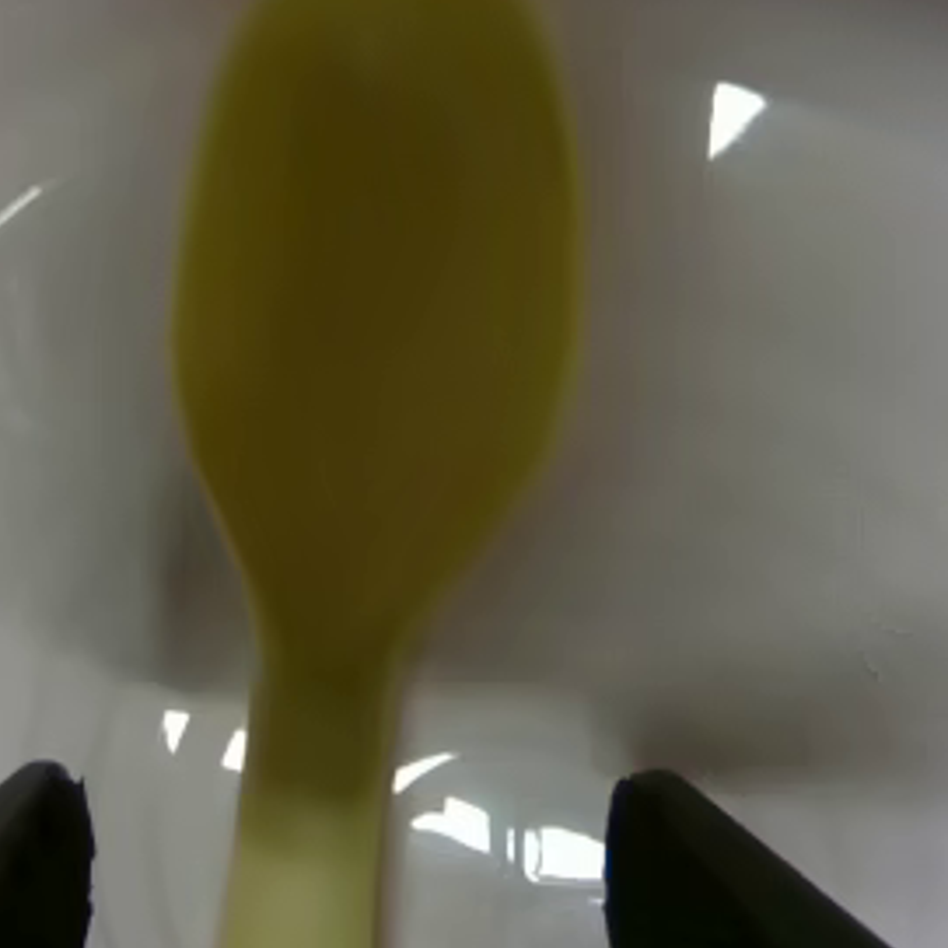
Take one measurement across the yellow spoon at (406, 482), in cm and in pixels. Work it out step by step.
Real span ≈ 2.8 cm
Opposite edges: (201, 473), (519, 488)
Apparent span = sqrt((519 - 201)^2 + (488 - 473)^2) = 318 px
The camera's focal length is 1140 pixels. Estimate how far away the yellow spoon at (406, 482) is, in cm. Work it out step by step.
Depth = focal length * real span / apparent span = 1140 * 2.8 / 318 = 10.0 cm
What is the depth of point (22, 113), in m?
0.09
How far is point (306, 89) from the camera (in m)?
0.09
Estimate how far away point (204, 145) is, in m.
0.09
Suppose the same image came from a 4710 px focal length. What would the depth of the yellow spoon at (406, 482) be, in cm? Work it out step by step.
Depth = focal length * real span / apparent span = 4710 * 2.8 / 318 = 41.5 cm
